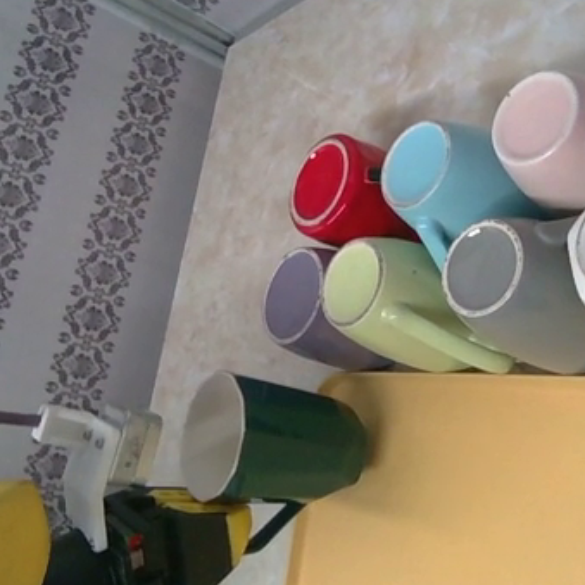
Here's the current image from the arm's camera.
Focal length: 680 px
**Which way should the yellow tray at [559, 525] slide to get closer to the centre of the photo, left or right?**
left

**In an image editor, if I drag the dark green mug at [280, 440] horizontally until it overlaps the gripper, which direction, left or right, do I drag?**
right

